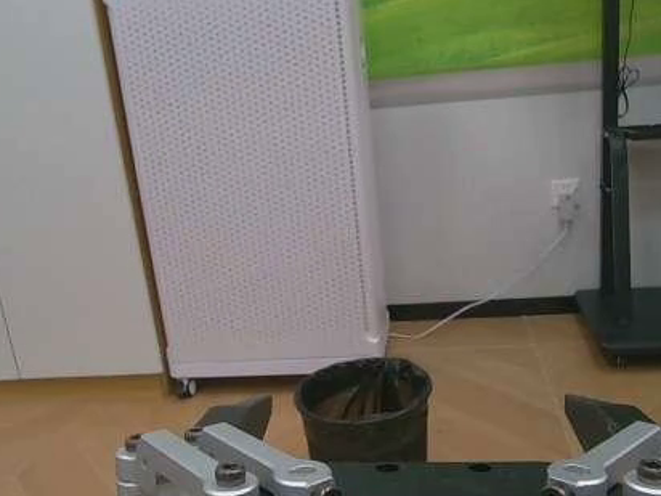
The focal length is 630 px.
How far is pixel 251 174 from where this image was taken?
151.8 centimetres

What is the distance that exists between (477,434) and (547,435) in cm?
15.3

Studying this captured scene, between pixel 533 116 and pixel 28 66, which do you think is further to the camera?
pixel 533 116

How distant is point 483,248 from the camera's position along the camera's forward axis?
196.8 cm

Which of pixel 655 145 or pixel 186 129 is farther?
pixel 655 145

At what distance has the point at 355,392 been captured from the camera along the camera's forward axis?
1.177 meters

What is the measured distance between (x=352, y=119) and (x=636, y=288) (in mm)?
1075

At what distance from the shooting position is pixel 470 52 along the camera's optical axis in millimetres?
1825

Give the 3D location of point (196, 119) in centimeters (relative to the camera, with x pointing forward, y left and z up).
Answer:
(150.6, 30.8, 29.7)

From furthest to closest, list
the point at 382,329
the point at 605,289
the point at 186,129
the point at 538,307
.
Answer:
1. the point at 538,307
2. the point at 605,289
3. the point at 382,329
4. the point at 186,129

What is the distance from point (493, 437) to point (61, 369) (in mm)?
1135

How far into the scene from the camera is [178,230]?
158.6cm

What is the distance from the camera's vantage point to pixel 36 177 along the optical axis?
159.5 centimetres

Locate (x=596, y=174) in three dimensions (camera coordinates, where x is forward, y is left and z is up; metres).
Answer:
(1.852, -0.804, 0.224)

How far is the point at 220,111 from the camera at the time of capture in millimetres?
1492

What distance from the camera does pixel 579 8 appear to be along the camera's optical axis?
174.3 centimetres

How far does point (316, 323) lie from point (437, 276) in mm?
578

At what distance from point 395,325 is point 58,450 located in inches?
40.12

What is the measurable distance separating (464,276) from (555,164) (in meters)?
0.449

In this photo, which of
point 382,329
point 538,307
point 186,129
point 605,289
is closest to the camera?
point 186,129

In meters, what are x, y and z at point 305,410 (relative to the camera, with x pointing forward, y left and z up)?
(1.036, 0.039, -0.266)

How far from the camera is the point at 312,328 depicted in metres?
1.596

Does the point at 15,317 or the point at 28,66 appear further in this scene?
the point at 15,317
